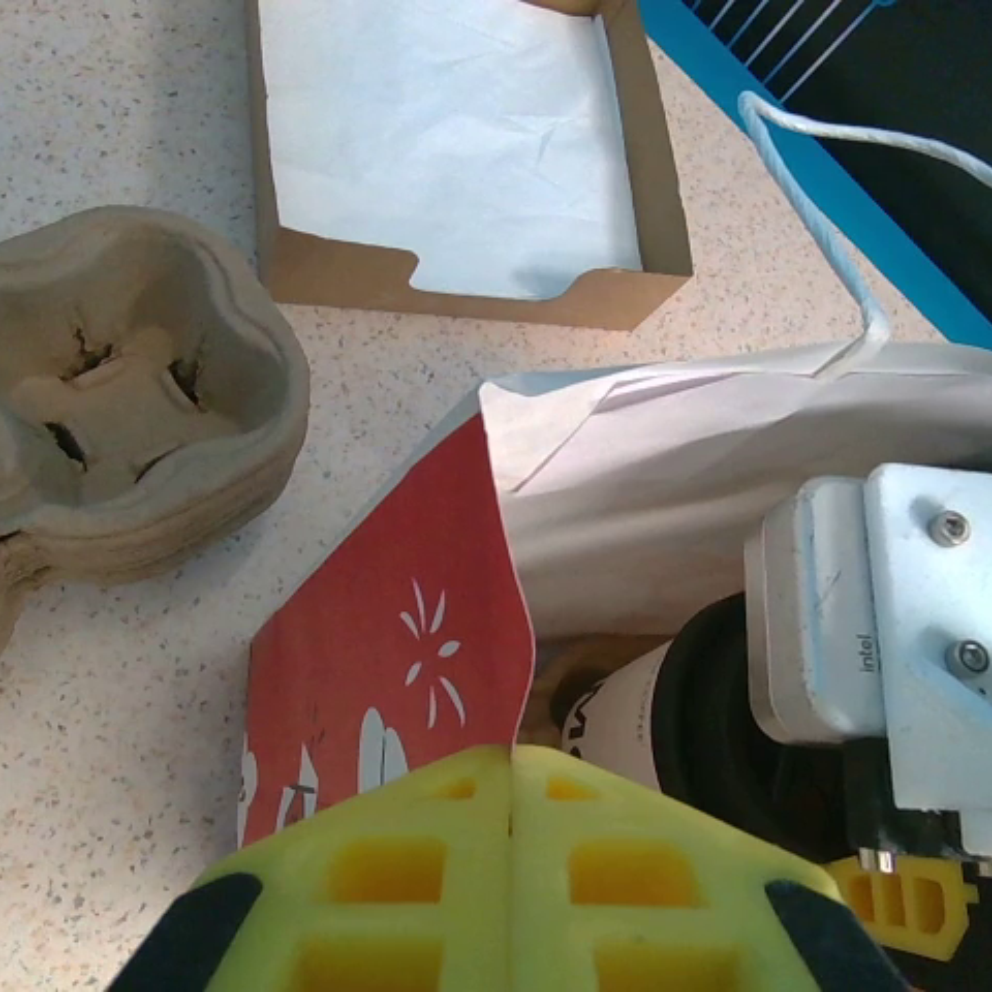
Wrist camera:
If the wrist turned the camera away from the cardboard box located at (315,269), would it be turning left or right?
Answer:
right
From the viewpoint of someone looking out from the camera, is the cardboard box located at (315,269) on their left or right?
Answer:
left
